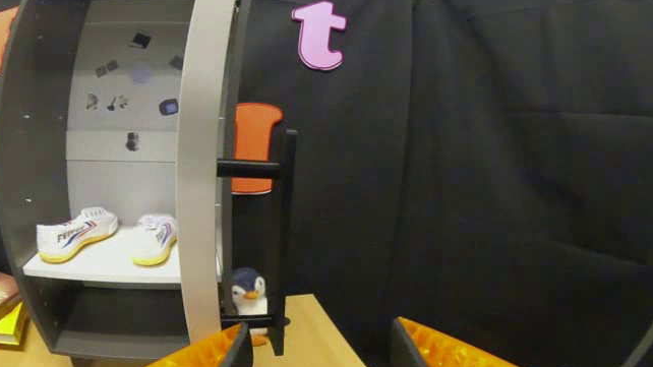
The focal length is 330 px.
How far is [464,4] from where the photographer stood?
2.874ft

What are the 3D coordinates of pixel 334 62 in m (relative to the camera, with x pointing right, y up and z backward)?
(0.024, 0.425, -0.960)

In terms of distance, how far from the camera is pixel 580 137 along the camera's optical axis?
0.60 metres

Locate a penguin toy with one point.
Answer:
(247, 296)

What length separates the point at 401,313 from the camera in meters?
1.10

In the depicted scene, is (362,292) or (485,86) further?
(362,292)

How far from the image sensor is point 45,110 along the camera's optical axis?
1.466 ft

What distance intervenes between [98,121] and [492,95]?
39.51 inches

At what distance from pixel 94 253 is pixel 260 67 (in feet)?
2.22

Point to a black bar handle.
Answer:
[284, 236]

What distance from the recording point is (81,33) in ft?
1.76

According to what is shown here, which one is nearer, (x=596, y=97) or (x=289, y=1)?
(x=596, y=97)

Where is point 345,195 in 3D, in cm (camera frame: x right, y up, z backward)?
(5.8, -4.3, -103.0)

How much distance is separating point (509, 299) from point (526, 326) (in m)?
0.10

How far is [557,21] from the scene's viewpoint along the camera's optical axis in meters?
0.60

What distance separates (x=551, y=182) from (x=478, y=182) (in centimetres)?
22.6

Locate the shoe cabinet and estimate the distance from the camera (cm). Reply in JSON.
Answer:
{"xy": [63, 145], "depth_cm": 55.3}

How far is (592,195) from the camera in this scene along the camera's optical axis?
57.0 centimetres

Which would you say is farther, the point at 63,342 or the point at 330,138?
the point at 330,138

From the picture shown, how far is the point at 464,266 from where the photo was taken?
889 millimetres
